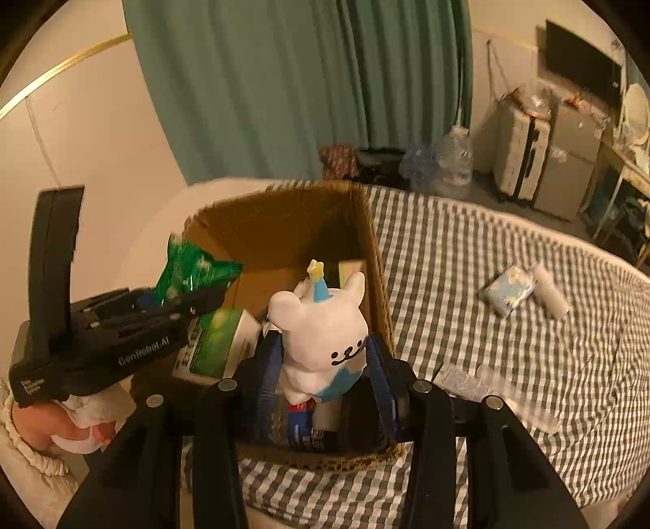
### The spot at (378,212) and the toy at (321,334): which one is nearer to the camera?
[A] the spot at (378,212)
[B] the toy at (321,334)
B

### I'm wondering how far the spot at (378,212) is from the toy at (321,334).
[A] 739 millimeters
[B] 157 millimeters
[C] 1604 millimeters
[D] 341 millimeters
D

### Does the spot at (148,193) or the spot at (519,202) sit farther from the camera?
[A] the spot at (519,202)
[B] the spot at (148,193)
A

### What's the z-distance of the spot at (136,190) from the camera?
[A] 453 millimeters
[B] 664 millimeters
A

